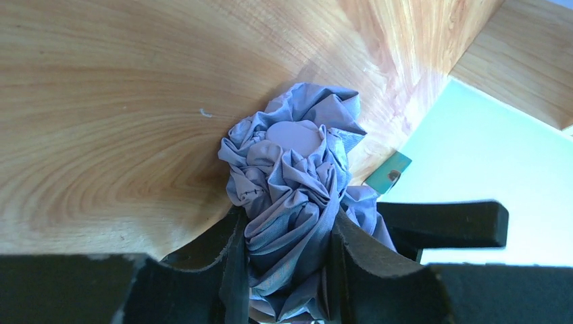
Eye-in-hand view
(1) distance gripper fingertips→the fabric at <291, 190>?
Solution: about 1.8 inches
